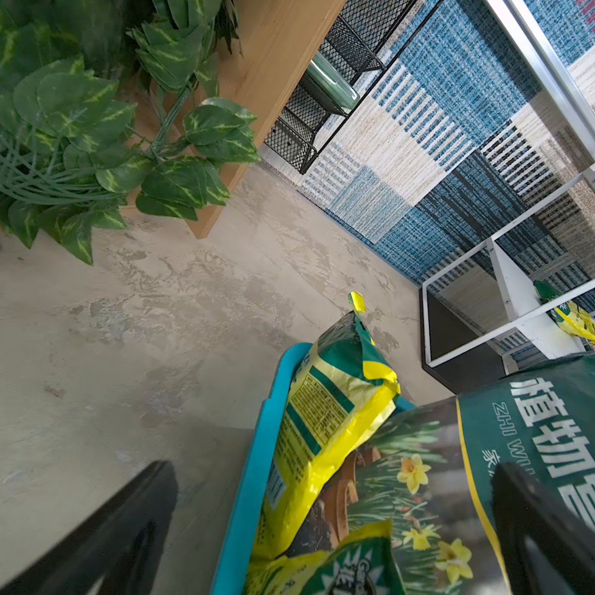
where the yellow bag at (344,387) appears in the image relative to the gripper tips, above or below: above
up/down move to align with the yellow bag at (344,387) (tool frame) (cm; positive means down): 6.5
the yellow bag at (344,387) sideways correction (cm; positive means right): 0.4
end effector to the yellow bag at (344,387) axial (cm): 10.6
